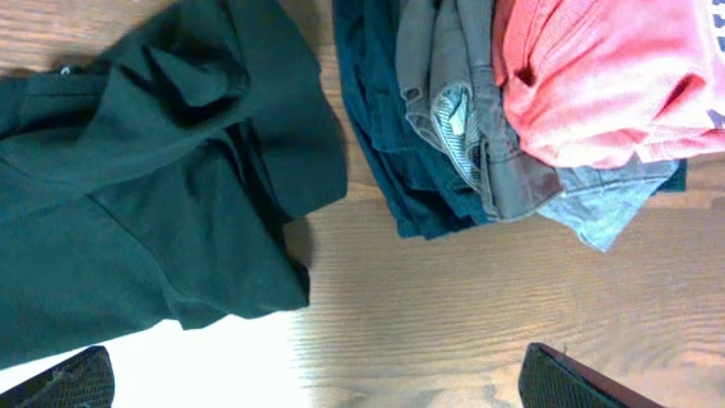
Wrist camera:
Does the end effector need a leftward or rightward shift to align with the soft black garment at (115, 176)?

Left, as far as I can tell.

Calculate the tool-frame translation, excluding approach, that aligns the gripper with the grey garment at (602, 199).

Move 207 mm right and 33 mm down.

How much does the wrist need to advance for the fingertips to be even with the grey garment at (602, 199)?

I'd say 207 mm.

